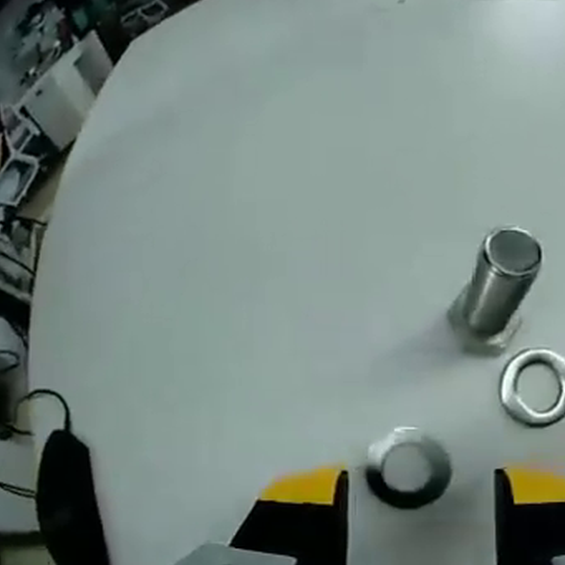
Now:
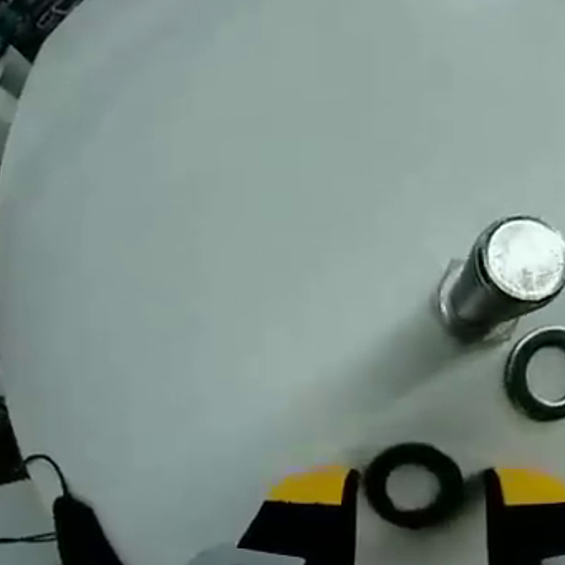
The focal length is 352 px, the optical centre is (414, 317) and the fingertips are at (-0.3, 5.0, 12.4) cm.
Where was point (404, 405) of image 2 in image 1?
[412, 398]
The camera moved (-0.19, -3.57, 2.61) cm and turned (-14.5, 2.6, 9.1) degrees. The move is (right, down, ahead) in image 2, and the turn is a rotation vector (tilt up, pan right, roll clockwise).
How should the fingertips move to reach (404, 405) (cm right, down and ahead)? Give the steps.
In image 1: (412, 398)
Lens distortion: small
Corrected for the turn = (412, 398) rotated by (14.5, -2.6, -9.1) degrees = (402, 308)
Shift in y = 308 − 405 = -97 px
Pixels from centre = 308 − 317 = -9 px
Depth = (focal length × move down − pixels from centre × move ahead) / shift = (352 × (-3.57) − (-9) × 2.61) / (-97) = (-1256.64 − (-23.49)) / (-97) = -1233.15 / (-97) = 12.7 cm
Right of the camera = (x − centre x) × depth / focal length = (404 − 414) × 12.7 / 352 = -0.4 cm
Down from the camera = (y − centre y) × depth / focal length = (405 − 317) × 12.7 / 352 = 3.2 cm
Offset = (right, down, depth) − fingertips = (-0.4, 3.2, 12.7) − (-0.3, 5.0, 12.4) = (-0.1, -1.8, 0.3) cm
Between the fingers? maybe
